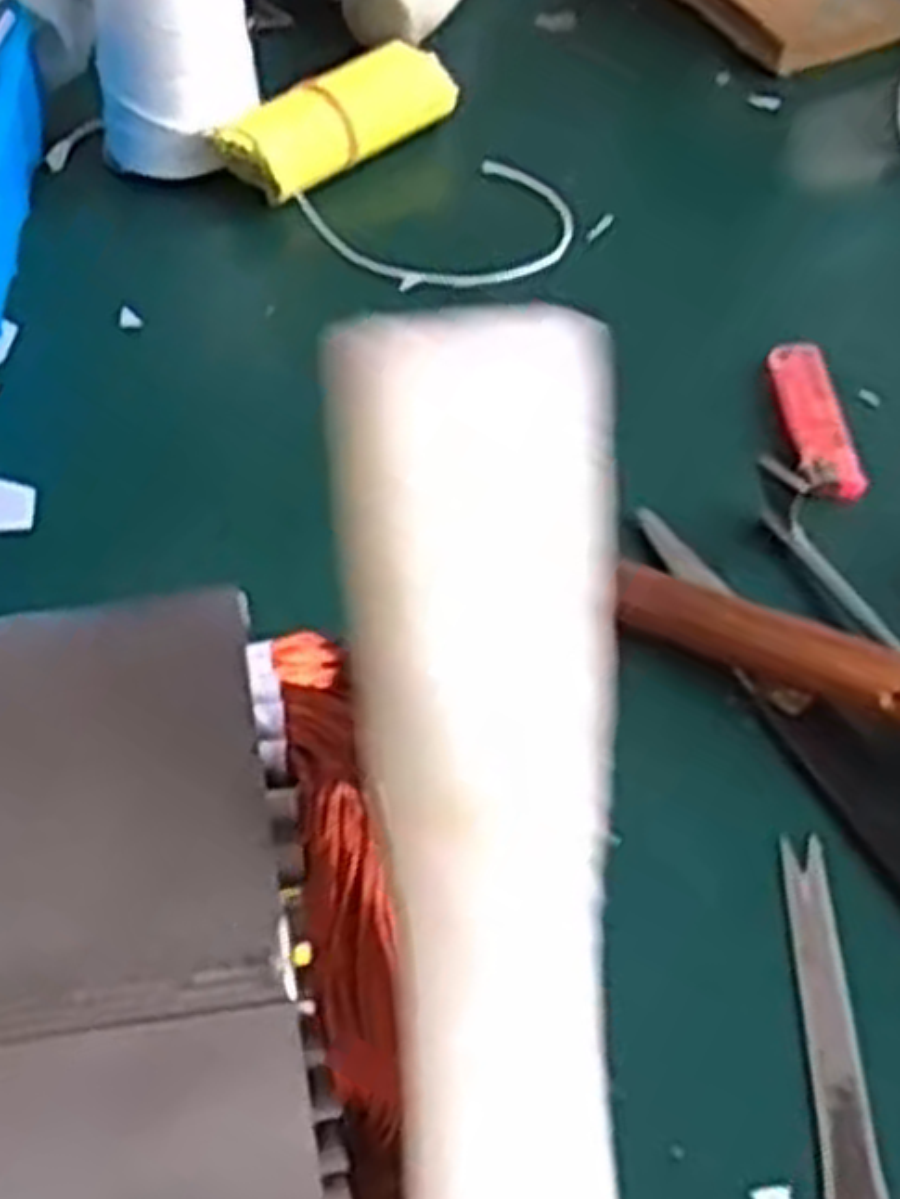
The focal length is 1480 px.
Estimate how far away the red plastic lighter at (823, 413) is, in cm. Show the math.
Opposite edges: (784, 343), (841, 503)
True size ≈ 6.6 cm
Apparent size = sqrt((841 - 784)^2 + (503 - 343)^2) = 170 px
Distance = focal length * true size / apparent size = 1480 * 6.6 / 170 = 57.5 cm
